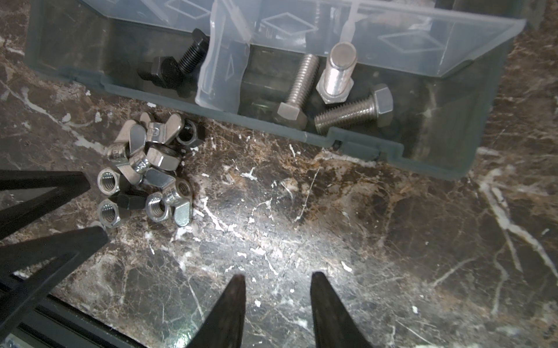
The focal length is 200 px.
Input: Say whether I should move up or down, in my camera's view, to point at the black hex-headed metal bolt at [196, 52]. Return JSON.
Output: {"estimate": "up"}
Input: How far to go forward till I'm level with the black nut at [190, 137], in inches? A rough figure will do. Return JSON.
Output: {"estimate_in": 4}
Input: Which way, and how far, should the hand shift sideways to be centered on the black nut at [190, 137], in inches? A rough figure will do. Return JSON. Count right as positive.
Output: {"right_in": -3}
Input: To grab the black hex-headed metal bolt at [196, 52], do I steer left or right? Return JSON.
Output: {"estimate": "left"}
Input: wrist cam says up or down from the gripper axis for the black nut at [190, 137]? Return JSON.
Output: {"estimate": "up"}
Input: Looking down the gripper's axis, how far ahead of the tips is the black hex-headed metal bolt at [196, 52], in inches? A rough figure will do. Return JSON.
Output: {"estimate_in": 5}
